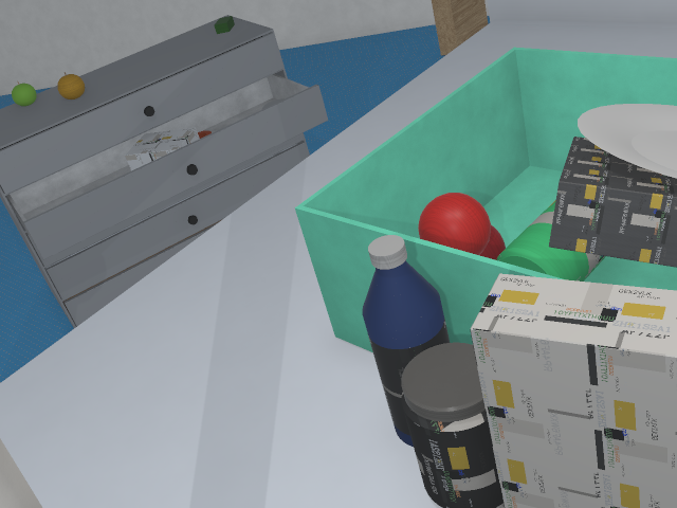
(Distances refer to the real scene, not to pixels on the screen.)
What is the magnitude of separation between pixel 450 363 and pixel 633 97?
472 millimetres

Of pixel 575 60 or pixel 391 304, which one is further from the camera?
pixel 575 60

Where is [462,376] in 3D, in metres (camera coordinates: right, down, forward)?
(0.095, 0.094, 0.610)

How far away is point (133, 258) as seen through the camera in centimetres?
219.9

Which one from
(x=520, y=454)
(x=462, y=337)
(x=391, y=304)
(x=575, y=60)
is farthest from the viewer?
(x=575, y=60)

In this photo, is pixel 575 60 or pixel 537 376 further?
pixel 575 60

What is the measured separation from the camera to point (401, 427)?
28.42 inches

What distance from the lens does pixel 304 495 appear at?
2.336 ft

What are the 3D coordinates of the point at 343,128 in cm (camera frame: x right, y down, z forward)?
(1.7, -45.9, 291.0)

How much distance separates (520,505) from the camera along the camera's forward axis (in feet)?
1.925

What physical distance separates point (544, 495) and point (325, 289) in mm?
345

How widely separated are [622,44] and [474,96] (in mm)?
536

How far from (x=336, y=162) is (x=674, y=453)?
83.1 centimetres

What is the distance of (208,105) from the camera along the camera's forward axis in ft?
7.455

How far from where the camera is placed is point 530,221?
3.193 ft

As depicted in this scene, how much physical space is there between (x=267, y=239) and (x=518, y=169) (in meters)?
0.355

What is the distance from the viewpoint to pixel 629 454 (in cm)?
50.4

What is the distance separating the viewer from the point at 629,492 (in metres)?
0.525

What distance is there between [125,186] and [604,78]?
4.187 feet

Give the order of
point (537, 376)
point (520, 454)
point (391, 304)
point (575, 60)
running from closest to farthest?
point (537, 376)
point (520, 454)
point (391, 304)
point (575, 60)

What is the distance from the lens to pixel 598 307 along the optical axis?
49.1cm

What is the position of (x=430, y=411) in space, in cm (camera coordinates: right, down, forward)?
(6.8, 11.7, 59.2)

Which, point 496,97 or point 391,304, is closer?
point 391,304
